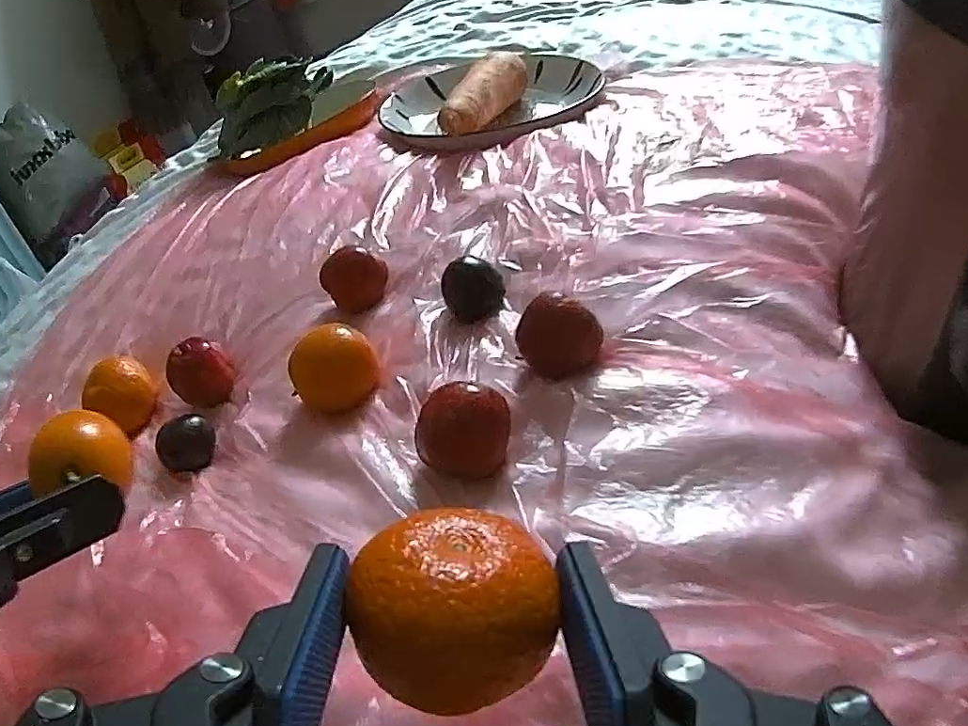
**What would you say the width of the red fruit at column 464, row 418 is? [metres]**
About 0.03 m.

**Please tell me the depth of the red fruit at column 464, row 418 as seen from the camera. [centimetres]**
About 19 cm.

